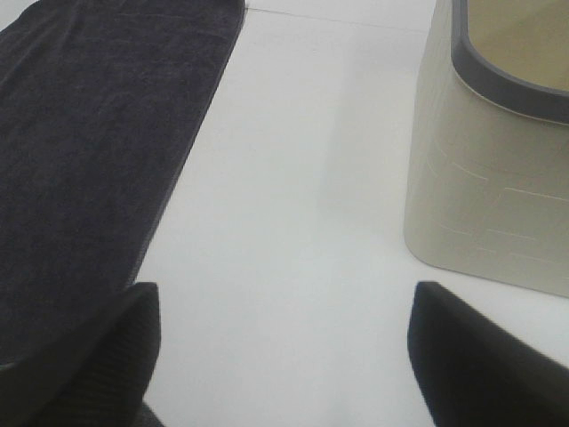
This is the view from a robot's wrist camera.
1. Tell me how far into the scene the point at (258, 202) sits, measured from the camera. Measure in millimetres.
I'd say 437 millimetres.
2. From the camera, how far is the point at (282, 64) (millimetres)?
It's about 583 millimetres away.
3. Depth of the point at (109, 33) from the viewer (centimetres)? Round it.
It's roughly 61 centimetres from the lens.
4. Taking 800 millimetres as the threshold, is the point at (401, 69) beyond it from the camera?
no
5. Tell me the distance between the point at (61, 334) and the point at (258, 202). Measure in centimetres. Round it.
Around 20 centimetres.
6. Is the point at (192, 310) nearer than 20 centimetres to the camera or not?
no
